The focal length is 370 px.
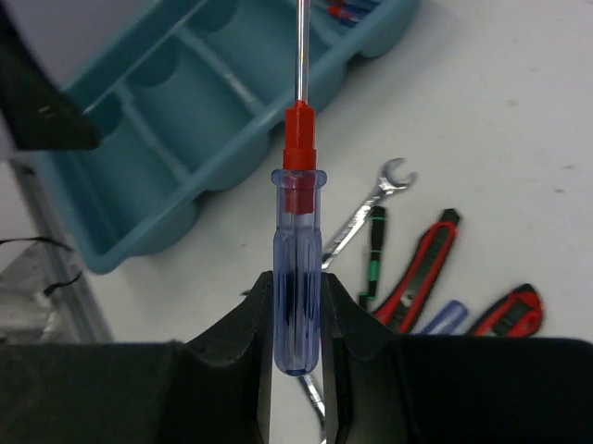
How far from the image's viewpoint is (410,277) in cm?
34.8

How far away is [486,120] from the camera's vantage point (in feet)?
1.282

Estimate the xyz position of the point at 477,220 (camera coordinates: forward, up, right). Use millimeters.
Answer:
(363, 4, 177)

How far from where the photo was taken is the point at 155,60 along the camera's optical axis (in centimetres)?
52.3

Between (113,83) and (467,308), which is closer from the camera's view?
(467,308)

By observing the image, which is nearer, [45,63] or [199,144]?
[199,144]

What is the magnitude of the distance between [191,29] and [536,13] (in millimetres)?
441

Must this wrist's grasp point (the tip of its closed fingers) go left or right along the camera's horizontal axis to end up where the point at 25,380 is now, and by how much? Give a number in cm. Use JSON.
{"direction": "left", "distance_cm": 2.3}

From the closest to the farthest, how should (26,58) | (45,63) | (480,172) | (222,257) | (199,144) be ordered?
(26,58) → (480,172) → (222,257) → (199,144) → (45,63)

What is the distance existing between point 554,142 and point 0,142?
788mm

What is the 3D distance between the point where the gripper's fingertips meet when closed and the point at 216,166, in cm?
24.9

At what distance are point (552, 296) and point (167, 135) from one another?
496 millimetres

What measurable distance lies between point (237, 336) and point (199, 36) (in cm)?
55.4

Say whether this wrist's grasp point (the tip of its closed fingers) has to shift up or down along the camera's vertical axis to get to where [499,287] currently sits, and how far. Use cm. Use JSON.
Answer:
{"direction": "down", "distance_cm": 3.6}

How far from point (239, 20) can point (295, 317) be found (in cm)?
53.2

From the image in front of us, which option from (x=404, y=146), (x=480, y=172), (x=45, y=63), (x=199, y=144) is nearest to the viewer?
(x=480, y=172)

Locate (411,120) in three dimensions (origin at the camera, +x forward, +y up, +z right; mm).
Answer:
(419, 120, 128)

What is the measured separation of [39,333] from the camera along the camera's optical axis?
0.472m

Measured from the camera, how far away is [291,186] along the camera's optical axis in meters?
0.131

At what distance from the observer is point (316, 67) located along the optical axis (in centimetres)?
36.1

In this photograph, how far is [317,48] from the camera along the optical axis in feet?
1.499

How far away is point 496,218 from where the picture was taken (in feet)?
1.175

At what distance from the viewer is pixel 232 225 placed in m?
0.455

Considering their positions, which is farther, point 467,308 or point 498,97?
point 498,97

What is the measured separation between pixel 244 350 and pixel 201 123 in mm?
482

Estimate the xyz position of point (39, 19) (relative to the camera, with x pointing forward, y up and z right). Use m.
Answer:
(0.503, 0.286, -0.364)

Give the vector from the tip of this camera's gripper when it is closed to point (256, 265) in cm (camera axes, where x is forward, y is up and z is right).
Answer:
(27.8, -2.5, -5.0)
